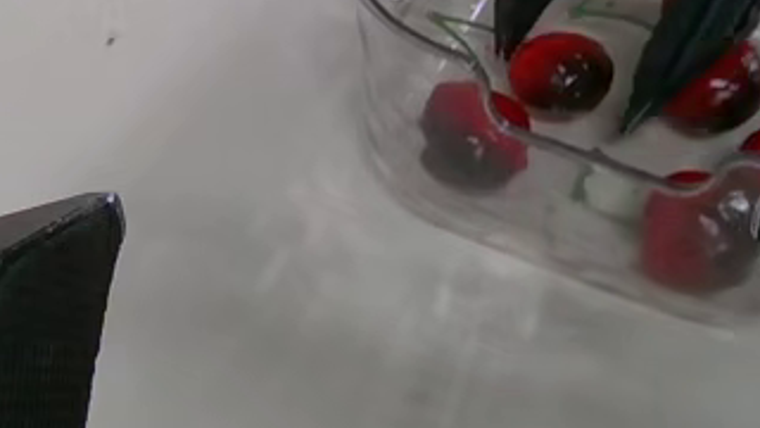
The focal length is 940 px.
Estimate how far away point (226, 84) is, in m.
0.30
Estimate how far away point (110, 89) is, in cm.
30.3
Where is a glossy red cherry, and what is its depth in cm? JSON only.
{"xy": [561, 70], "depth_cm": 28.2}
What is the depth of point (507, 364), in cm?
24.0
